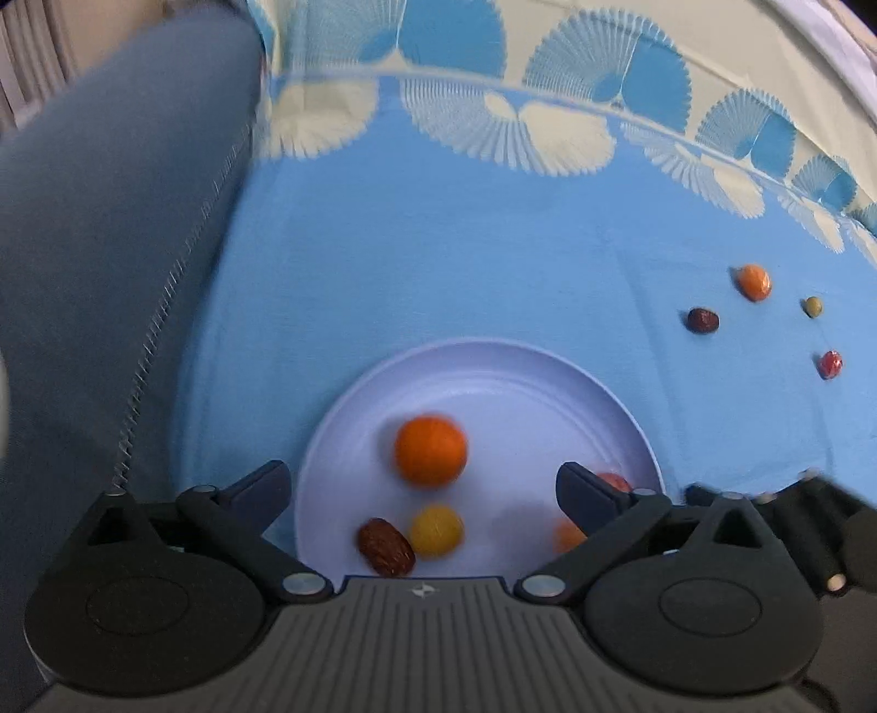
Is a finger opening of 1.6 centimeters too small for the bare round orange near 431,444? Reply YES or NO.

YES

Compared to the lilac plate near 528,409, is the yellow-green fruit near 437,528 down or up on screen?

down

Given the location of the bare round orange near 431,444, what camera-frame translation (left/right, up/down, forward/back) would bring the lilac plate near 528,409 to it?

left 5.8 centimeters, down 1.1 centimeters and back 4.4 centimeters

